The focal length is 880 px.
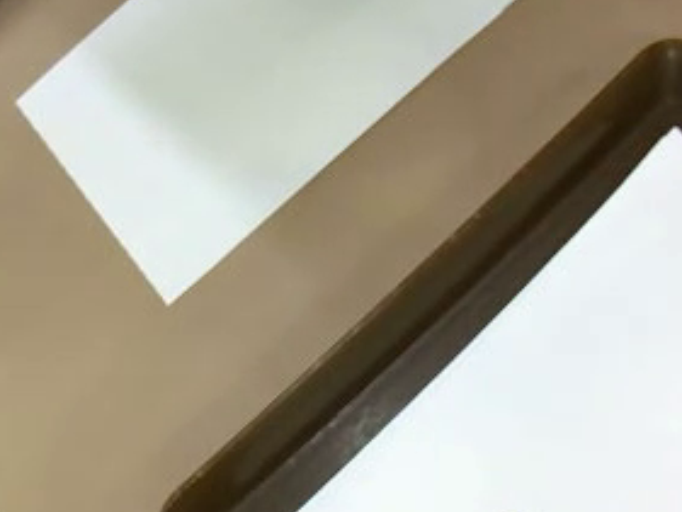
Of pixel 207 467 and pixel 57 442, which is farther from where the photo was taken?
pixel 57 442

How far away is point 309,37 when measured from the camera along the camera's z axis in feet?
1.754

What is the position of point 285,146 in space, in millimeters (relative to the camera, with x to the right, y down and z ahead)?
(-32, -64, 510)

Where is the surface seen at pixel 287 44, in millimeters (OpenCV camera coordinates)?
(-32, -132, 537)

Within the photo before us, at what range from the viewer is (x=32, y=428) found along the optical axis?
486 millimetres

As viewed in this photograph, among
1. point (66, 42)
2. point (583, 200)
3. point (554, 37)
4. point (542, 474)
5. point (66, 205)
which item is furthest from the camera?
point (66, 42)

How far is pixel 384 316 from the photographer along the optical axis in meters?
0.433

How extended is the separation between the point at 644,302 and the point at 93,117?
360 mm

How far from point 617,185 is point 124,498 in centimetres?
31.2

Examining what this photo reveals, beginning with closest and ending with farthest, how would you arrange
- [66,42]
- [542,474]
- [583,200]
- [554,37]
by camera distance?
[542,474], [583,200], [554,37], [66,42]

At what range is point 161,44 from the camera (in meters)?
0.563

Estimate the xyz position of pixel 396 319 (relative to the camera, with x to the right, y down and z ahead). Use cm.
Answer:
(2.8, 3.1, 43.6)

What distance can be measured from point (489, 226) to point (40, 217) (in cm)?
28.5

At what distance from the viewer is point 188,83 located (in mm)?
546

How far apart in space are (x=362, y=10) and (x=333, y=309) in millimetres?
193

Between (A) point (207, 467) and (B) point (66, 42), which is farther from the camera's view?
(B) point (66, 42)

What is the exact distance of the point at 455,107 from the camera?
0.491 metres

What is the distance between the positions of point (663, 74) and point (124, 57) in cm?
34.3

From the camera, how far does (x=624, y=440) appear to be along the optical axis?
1.312 ft

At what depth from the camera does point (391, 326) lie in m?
0.435

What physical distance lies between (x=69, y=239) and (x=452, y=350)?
0.817ft

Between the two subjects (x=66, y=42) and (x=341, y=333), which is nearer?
(x=341, y=333)

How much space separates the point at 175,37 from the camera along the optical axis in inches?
22.13
